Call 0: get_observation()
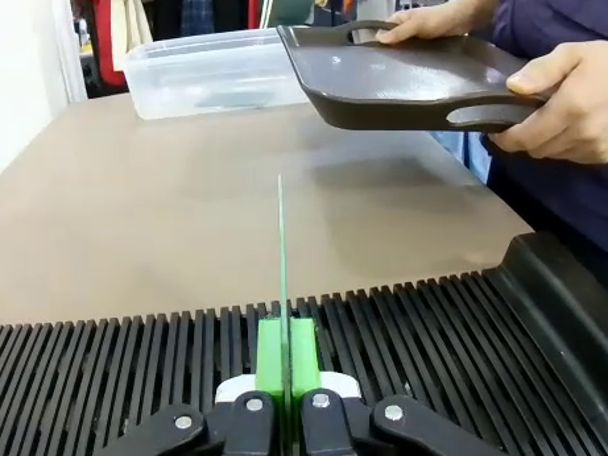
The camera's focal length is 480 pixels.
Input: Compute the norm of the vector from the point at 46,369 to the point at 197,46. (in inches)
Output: 27.9 inches.
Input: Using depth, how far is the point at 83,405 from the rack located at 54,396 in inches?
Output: 0.8 inches.
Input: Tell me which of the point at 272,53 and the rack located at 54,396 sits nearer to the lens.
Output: The rack located at 54,396.
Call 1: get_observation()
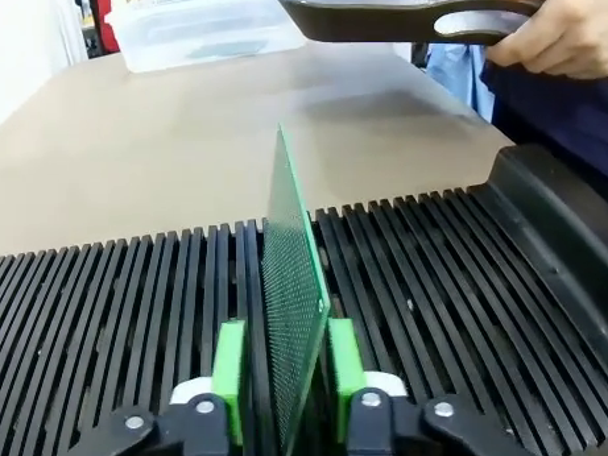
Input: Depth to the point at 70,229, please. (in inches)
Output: 12.6 inches.
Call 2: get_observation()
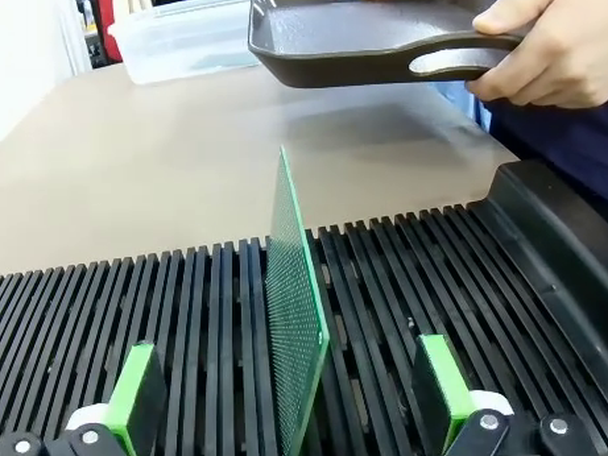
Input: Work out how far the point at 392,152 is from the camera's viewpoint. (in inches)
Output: 15.9 inches.
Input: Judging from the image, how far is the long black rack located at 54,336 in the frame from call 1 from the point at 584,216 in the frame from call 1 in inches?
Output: 10.4 inches.
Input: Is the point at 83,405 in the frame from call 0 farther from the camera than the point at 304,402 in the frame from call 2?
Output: Yes.
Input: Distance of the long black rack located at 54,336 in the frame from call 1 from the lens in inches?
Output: 8.0 inches.
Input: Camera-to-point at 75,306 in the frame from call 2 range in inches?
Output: 9.4 inches.
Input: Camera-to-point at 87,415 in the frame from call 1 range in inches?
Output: 6.4 inches.
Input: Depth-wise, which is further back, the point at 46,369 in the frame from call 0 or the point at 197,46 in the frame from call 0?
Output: The point at 197,46 in the frame from call 0.
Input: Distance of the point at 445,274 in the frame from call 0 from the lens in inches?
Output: 13.4 inches.
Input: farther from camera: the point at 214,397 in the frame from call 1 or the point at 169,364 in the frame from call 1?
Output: The point at 169,364 in the frame from call 1.
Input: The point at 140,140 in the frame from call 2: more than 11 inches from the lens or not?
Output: Yes.
